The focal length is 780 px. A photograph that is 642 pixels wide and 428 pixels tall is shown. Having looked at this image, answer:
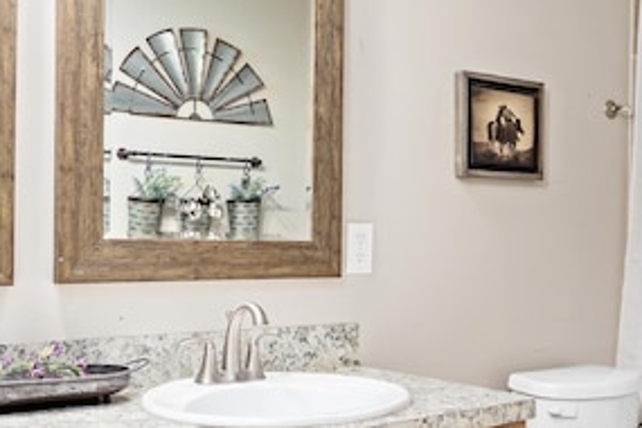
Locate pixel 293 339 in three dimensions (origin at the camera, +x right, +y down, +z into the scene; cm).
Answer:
(-6, 29, 178)

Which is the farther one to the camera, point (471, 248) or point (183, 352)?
point (471, 248)

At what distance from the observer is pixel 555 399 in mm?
2040

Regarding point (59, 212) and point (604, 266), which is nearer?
point (59, 212)

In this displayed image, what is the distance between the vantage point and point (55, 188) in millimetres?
1510

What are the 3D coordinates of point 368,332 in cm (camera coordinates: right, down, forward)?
(12, 30, 194)

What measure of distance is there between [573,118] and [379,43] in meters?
0.78

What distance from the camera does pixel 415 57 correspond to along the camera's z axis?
2072 millimetres

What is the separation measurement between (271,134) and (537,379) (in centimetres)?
97

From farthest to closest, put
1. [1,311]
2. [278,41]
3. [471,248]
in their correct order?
[471,248], [278,41], [1,311]

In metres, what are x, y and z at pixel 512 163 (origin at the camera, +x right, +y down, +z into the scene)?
(0.54, -0.14, 2.25)

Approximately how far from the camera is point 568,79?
2.44 meters

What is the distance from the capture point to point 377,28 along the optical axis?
6.57 feet

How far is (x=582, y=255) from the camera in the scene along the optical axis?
246 centimetres

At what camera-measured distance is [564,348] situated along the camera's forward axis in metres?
2.39

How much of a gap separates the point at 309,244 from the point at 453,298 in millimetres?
509

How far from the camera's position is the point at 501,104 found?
2232 mm

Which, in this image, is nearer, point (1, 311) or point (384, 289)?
point (1, 311)

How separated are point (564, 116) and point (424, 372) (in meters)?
0.93

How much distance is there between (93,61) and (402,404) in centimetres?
89

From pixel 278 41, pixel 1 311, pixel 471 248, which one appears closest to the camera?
pixel 1 311

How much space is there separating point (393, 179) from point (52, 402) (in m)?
1.03

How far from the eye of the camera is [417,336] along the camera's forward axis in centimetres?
204
